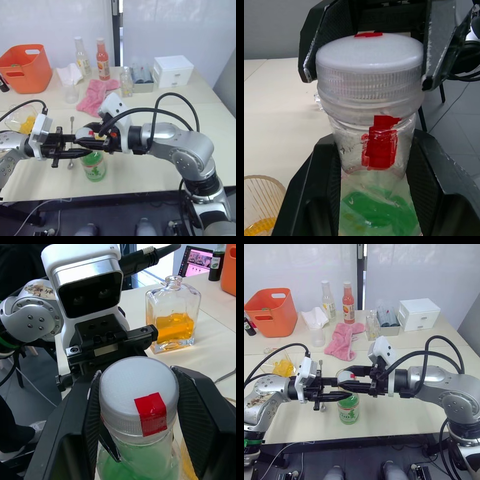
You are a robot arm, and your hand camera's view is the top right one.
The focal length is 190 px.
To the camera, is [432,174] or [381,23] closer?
[432,174]

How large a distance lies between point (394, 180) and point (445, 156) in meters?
0.026

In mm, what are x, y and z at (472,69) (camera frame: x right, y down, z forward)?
(169, -74, 303)

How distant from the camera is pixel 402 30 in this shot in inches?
4.32

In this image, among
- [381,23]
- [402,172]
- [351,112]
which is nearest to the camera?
[351,112]

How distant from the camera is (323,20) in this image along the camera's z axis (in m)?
0.071

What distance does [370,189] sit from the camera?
3.45 inches

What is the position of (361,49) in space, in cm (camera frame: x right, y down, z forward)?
(0.0, -2.2, 6.2)

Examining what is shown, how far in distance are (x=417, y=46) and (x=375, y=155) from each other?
3.9 cm

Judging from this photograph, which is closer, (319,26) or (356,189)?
(319,26)

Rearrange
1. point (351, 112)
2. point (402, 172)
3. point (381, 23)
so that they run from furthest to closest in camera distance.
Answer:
point (381, 23), point (402, 172), point (351, 112)

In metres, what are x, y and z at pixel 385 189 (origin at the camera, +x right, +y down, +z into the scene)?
(0.010, 0.032, 0.088)

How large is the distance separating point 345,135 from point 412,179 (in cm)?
3.3

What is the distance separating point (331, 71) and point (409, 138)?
0.037 m

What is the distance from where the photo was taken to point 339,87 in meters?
0.057

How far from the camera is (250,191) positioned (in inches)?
6.18

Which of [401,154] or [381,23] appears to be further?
[381,23]

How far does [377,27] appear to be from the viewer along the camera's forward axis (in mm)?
111

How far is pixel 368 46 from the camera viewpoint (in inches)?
2.53

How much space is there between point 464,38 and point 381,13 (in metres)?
0.052

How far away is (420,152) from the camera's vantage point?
6.9cm

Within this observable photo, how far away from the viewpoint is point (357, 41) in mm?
68
